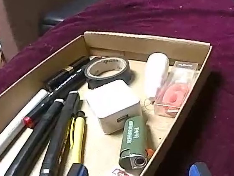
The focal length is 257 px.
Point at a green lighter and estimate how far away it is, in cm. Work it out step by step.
Location: (132, 142)
Endpoints: (121, 144), (147, 143)
Size in the image = √((147 - 121)² + (144 - 143)²) = 26 px
Real size ≈ 2.0 cm
Distance = focal length · real size / size in the image = 257 · 2.0 / 26 = 19.8 cm
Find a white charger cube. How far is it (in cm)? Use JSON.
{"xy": [113, 106], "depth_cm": 24.4}
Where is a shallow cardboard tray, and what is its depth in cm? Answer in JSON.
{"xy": [194, 83], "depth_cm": 23.4}
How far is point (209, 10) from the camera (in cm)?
46.1
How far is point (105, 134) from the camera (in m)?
0.248
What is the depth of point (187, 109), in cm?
23.8
